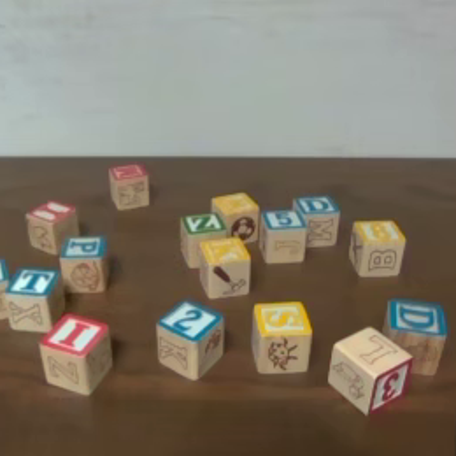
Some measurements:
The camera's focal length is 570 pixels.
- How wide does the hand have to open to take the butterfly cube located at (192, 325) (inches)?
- I'd say 1.7 inches.
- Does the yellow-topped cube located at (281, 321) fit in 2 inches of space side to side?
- Yes.
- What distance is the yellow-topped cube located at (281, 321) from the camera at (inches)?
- It's about 12.9 inches away.
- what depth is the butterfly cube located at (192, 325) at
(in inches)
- The butterfly cube located at (192, 325) sits about 12.9 inches away.
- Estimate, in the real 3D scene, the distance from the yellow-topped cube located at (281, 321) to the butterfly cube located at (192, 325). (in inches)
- ~2.0 inches
